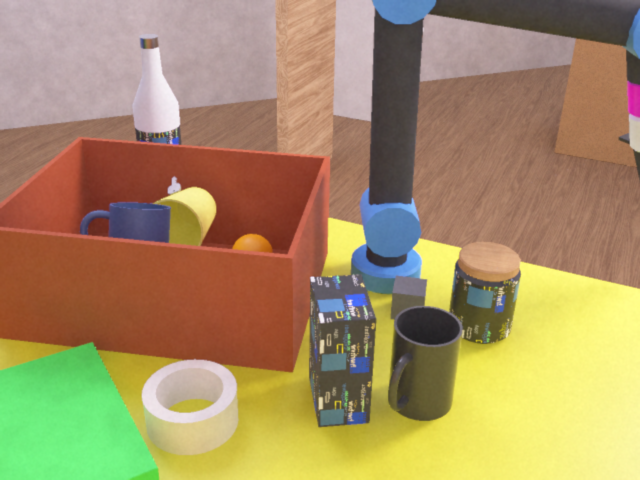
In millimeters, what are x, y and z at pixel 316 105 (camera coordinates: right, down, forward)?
(-14, -544, 2970)

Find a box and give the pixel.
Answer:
(341, 349)

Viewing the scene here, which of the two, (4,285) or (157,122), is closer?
(4,285)

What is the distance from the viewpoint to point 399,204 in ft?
3.395

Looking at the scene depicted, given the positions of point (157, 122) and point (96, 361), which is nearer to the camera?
point (96, 361)

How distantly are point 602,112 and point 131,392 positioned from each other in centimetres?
279.5

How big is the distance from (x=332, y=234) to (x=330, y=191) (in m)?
1.727

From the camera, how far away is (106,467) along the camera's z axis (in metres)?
0.767

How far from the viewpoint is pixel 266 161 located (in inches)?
44.05

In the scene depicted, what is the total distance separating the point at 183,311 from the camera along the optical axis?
0.913m

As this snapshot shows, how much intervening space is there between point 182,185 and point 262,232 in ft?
0.481

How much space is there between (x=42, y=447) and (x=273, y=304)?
29.8 cm

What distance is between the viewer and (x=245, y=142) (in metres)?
3.393

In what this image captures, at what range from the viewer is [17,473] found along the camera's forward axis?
0.758 m

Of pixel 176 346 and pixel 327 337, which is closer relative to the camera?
pixel 327 337

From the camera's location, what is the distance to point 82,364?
91.0cm

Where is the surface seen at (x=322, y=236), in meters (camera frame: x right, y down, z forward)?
(0.004, -0.005, 1.103)

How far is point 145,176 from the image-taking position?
116.5 centimetres
